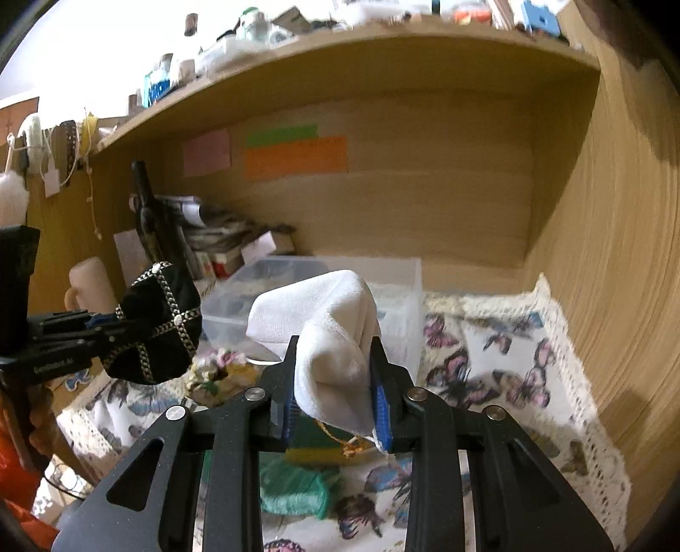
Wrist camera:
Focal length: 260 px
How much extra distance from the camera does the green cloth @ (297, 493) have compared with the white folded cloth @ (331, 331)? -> 3.4 centimetres.
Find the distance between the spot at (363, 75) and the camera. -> 24.3 centimetres.
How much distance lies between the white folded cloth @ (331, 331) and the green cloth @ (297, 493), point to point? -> 13.0 centimetres.
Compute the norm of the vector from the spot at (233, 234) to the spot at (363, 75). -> 32.3 centimetres.
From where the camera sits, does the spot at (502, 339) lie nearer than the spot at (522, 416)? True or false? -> False.
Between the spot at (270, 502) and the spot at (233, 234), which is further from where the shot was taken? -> The spot at (233, 234).
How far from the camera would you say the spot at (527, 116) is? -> 26.6 centimetres.
